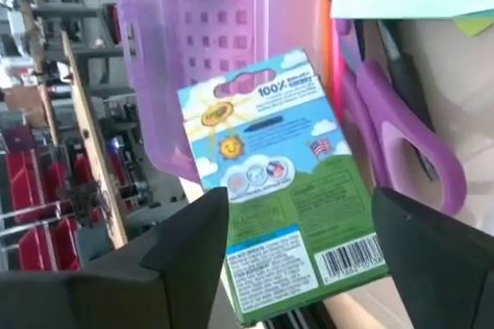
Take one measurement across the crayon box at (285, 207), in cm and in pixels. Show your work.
Physical size ≈ 11.2 cm
Opposite edges: (239, 70), (317, 300)
Size in pixels = √((317 - 239)² + (300 - 70)²) = 243 px
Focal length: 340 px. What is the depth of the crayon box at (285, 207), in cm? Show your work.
Distance from the camera = focal length · physical size / size in pixels = 340 · 11.2 / 243 = 15.7 cm
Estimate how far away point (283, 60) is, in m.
0.172
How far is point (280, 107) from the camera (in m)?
0.161
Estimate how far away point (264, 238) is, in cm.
14.0
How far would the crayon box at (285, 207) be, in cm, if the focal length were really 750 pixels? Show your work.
Distance from the camera = focal length · physical size / size in pixels = 750 · 11.2 / 243 = 34.6 cm
